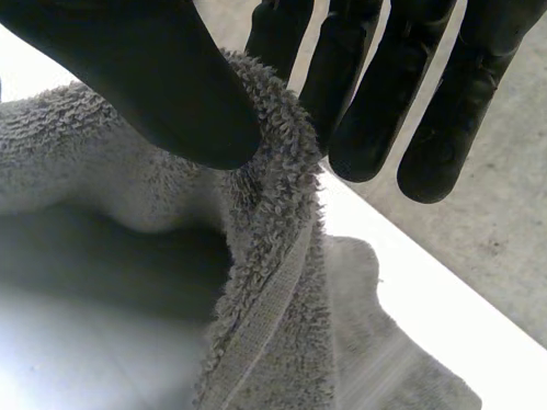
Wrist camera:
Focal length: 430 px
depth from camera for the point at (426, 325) 0.544 metres
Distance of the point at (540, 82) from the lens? 0.576 metres
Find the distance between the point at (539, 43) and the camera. 0.572 metres
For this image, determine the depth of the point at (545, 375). 0.557 metres
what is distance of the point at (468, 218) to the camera 0.652 metres
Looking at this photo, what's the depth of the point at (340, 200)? 0.707 metres
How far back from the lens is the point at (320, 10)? 0.760 metres
